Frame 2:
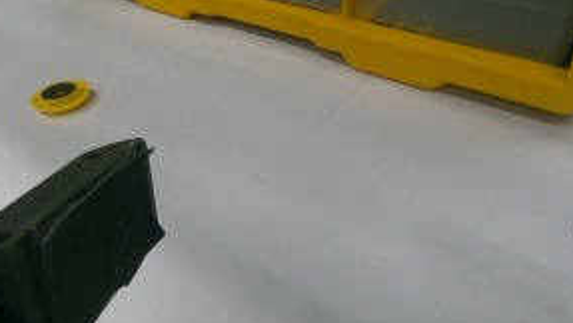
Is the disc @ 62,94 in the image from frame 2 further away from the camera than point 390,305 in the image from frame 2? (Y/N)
Y

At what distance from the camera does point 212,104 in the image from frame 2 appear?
23.8 centimeters

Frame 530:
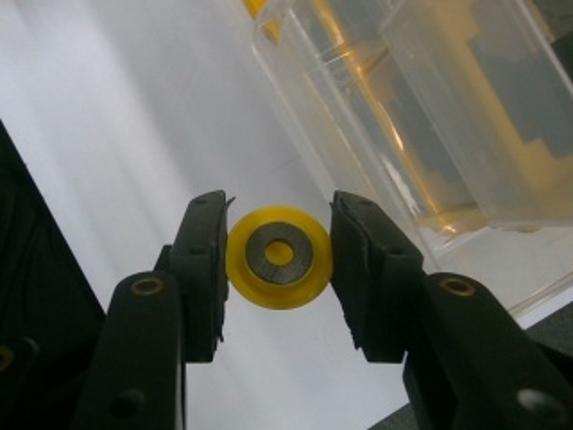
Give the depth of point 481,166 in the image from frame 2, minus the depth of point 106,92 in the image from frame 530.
-19.7 centimeters

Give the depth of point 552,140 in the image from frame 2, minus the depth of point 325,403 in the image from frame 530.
-21.5 centimeters

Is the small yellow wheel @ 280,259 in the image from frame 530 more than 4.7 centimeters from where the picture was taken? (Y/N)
Y

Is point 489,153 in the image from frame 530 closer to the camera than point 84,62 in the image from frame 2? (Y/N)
Y

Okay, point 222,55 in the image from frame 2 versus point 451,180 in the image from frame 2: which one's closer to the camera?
Point 451,180 in the image from frame 2

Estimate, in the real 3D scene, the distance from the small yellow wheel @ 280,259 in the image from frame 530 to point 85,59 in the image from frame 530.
39.3 centimeters

